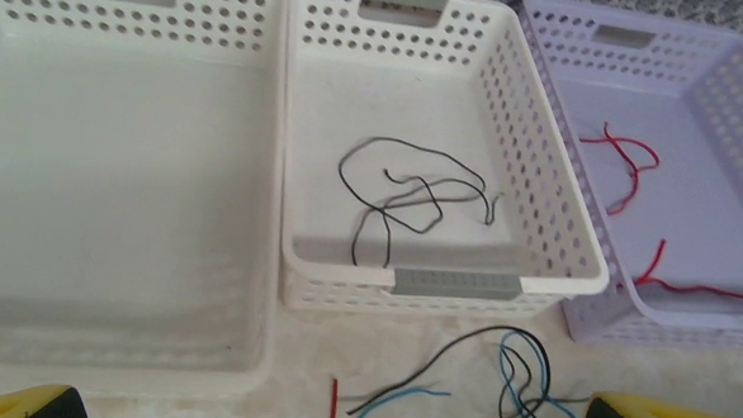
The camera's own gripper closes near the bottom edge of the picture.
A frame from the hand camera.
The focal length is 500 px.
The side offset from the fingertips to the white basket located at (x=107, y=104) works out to 0.19 m left.
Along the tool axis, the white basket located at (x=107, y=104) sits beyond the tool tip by 0.35 m.
